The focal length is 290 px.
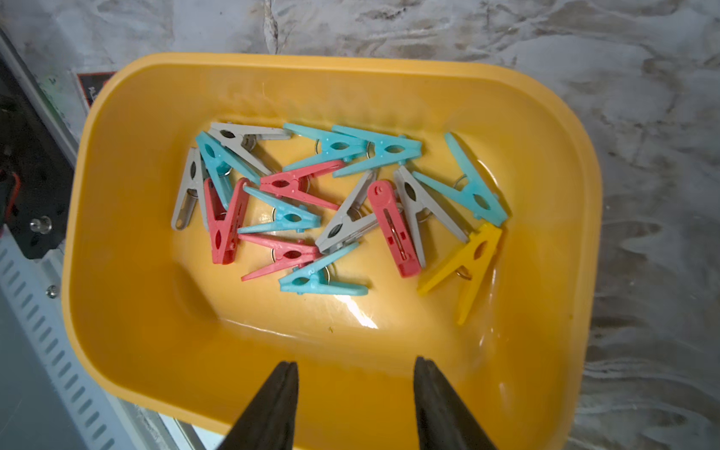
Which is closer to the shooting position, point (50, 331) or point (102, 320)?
point (102, 320)

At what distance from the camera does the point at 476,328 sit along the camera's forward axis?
175mm

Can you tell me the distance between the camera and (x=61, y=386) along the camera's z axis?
0.771ft

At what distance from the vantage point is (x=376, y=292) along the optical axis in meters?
0.186

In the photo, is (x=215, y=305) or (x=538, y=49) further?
(x=215, y=305)

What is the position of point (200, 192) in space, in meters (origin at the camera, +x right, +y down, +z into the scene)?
(-0.108, -0.021, 0.194)

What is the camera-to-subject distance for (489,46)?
0.565 feet

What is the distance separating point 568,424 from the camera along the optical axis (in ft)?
0.354

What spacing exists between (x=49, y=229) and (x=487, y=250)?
12.85 inches

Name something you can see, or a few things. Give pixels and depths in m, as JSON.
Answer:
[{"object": "shallow yellow plastic storage box", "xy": [140, 321], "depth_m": 0.175}, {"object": "small plastic spring clothespins", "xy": [290, 186], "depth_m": 0.183}]

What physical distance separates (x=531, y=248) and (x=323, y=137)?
131 mm

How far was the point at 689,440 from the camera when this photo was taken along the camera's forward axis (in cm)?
15.6

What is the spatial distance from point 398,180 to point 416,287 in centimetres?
6.3

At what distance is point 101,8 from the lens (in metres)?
0.228

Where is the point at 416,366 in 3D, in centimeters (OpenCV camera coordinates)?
(1.8, 4.3, 9.5)

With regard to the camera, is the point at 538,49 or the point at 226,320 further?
the point at 226,320

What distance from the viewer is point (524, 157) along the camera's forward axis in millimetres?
146

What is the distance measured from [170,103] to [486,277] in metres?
0.211
